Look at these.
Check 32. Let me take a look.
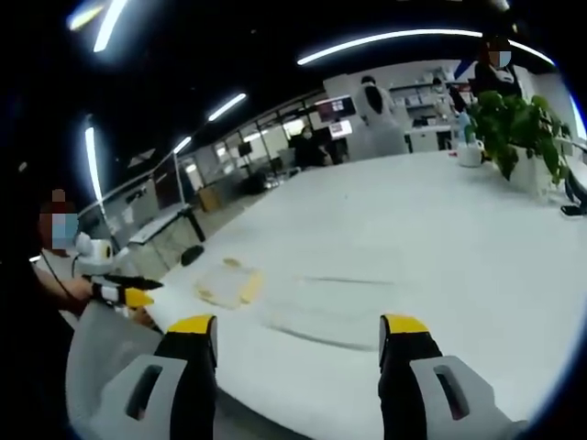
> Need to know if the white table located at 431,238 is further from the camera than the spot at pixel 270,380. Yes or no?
yes
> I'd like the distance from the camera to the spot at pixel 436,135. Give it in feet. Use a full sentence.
From where the picture was taken, the spot at pixel 436,135 is about 6.7ft away.
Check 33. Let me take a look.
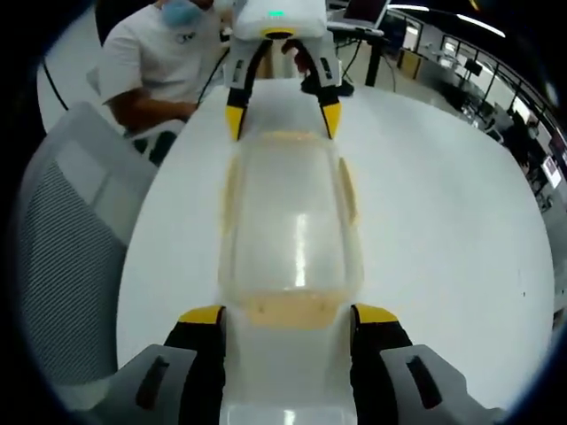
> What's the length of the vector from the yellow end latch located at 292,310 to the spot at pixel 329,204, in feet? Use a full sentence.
The distance separating the yellow end latch located at 292,310 and the spot at pixel 329,204 is roughly 0.3ft.
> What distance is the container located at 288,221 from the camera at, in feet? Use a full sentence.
The container located at 288,221 is at a depth of 0.5ft.
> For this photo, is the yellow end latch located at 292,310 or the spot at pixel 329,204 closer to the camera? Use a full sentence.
Of the two, the yellow end latch located at 292,310 and the spot at pixel 329,204, the one nearest the camera is the yellow end latch located at 292,310.
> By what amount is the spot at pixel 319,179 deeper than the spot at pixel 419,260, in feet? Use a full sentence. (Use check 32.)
Subtracting the depth of the spot at pixel 419,260 from that of the spot at pixel 319,179 gives 2.3ft.
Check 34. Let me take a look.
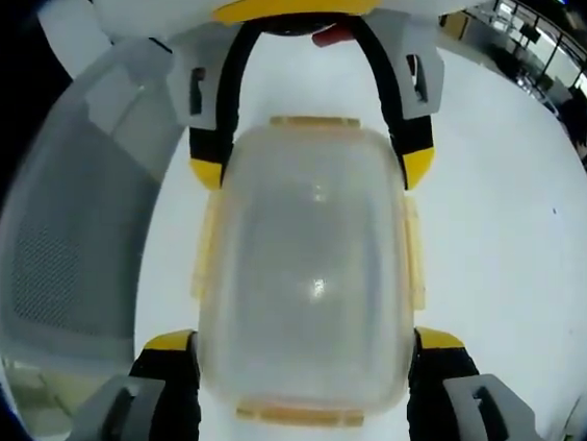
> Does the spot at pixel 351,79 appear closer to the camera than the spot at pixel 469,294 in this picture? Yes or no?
no
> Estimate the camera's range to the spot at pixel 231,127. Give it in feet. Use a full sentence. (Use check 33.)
The camera sees the spot at pixel 231,127 at a depth of 0.7ft.
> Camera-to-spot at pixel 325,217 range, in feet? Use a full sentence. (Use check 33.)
Seen from the camera, the spot at pixel 325,217 lies at a depth of 0.5ft.
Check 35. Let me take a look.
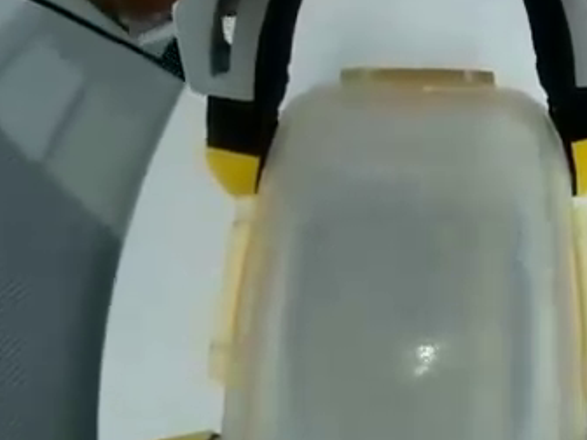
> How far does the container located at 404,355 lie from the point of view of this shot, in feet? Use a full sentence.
Along the camera's viewing axis, the container located at 404,355 is 0.4ft out.
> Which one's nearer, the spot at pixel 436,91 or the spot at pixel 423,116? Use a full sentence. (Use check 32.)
Out of the spot at pixel 436,91 and the spot at pixel 423,116, closest to the camera is the spot at pixel 436,91.
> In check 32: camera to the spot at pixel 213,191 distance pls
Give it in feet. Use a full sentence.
In camera coordinates, the spot at pixel 213,191 has a depth of 15.0ft.
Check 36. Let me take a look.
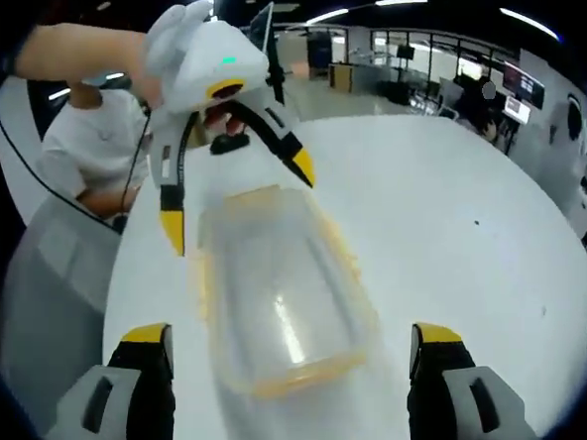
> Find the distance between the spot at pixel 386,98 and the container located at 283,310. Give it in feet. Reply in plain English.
Straight-line distance, the spot at pixel 386,98 to the container located at 283,310: 16.2ft.
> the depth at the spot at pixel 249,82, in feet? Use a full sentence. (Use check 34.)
The spot at pixel 249,82 is at a depth of 0.9ft.
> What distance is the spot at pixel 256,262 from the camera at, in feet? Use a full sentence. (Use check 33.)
From where the picture was taken, the spot at pixel 256,262 is about 0.5ft away.
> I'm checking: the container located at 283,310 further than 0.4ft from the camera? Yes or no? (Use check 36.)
yes
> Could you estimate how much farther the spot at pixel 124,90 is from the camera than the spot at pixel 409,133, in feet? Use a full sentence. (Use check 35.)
Behind the spot at pixel 409,133, at a greater camera distance, sits the spot at pixel 124,90, by 0.4ft.
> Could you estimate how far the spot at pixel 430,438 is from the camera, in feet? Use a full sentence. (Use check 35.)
Measured from the camera, the spot at pixel 430,438 is 0.3ft away.
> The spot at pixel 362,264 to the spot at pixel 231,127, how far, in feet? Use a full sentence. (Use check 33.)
The direct distance between the spot at pixel 362,264 and the spot at pixel 231,127 works out to 0.7ft.
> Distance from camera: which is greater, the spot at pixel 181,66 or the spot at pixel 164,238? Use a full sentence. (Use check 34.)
Of the spot at pixel 181,66 and the spot at pixel 164,238, the one with the larger depth is the spot at pixel 164,238.
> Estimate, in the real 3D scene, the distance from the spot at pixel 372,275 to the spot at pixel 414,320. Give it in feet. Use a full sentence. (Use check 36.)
The spot at pixel 372,275 and the spot at pixel 414,320 sit about 0.2ft from each other.
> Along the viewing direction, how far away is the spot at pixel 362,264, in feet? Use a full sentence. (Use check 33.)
Along the camera's viewing axis, the spot at pixel 362,264 is 0.5ft out.
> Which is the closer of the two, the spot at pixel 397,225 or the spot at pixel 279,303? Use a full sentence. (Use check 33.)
Of the spot at pixel 397,225 and the spot at pixel 279,303, the lower depth value goes to the spot at pixel 279,303.
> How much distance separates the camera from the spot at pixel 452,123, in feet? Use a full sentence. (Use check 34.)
Measured from the camera, the spot at pixel 452,123 is 0.8ft away.
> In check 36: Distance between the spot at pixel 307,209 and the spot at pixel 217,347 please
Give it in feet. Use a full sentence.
Measured point to point, the spot at pixel 307,209 and the spot at pixel 217,347 are 0.7ft apart.
